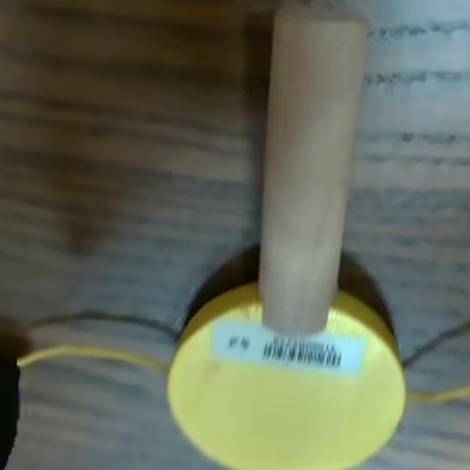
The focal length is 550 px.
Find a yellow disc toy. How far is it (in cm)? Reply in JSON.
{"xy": [286, 384], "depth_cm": 11.3}
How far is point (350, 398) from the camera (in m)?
0.11
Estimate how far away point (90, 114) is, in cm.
10.5
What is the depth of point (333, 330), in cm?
10.7
